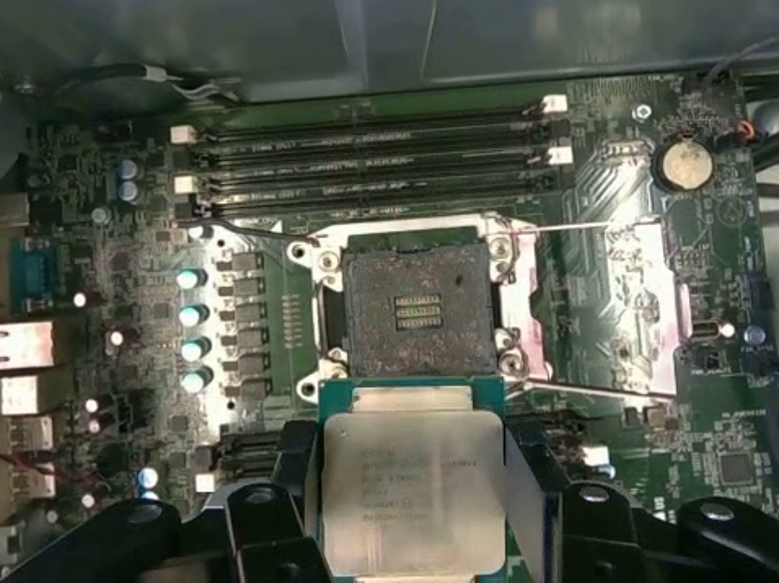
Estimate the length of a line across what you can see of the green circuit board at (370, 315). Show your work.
True size ≈ 28.0 cm
Endpoints: (78, 335), (767, 289)
Apparent size = √((767 − 78)² + (335 − 289)²) = 691 px
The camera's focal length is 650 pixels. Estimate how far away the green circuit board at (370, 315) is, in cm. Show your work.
Distance = focal length × true size ÷ apparent size = 650 × 28.0 ÷ 691 = 26.3 cm
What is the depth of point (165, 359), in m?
0.264
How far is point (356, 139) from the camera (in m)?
0.268
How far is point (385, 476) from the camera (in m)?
0.153
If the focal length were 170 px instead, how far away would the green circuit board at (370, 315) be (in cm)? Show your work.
Distance = focal length × true size ÷ apparent size = 170 × 28.0 ÷ 691 = 6.9 cm
